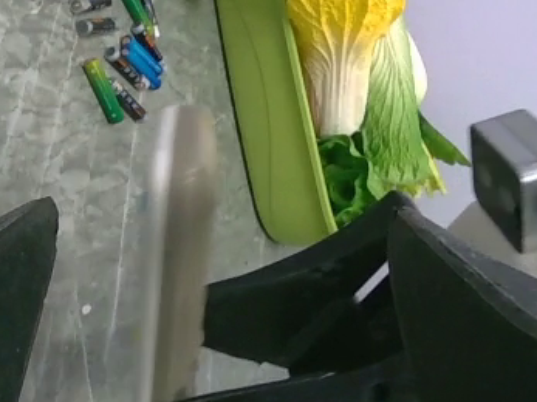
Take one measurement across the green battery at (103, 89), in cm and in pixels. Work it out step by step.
Actual size ≈ 4.4 cm
Edges: (89, 59), (118, 122)
Apparent size = sqrt((118 - 89)^2 + (122 - 59)^2) = 69 px
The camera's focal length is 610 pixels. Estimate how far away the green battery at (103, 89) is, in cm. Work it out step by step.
Distance = focal length * actual size / apparent size = 610 * 4.4 / 69 = 38.9 cm
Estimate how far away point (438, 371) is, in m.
0.110
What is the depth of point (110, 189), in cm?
37.7
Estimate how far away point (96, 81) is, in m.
0.379
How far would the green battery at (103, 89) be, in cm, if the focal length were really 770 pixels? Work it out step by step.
Distance = focal length * actual size / apparent size = 770 * 4.4 / 69 = 49.1 cm
